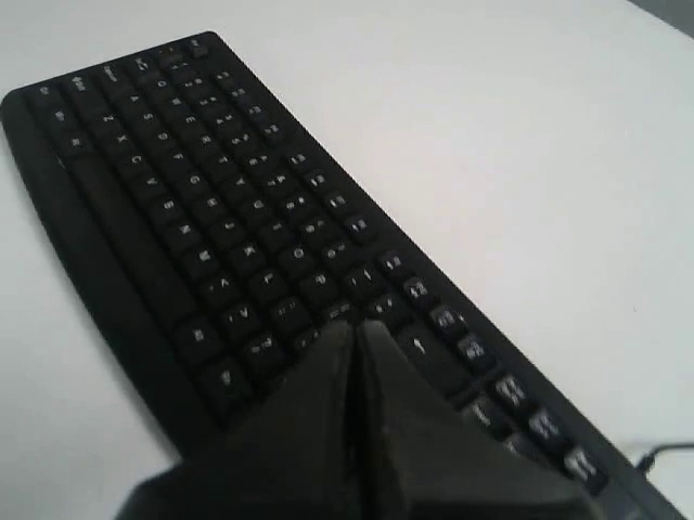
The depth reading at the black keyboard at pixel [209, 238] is 10.3 inches.
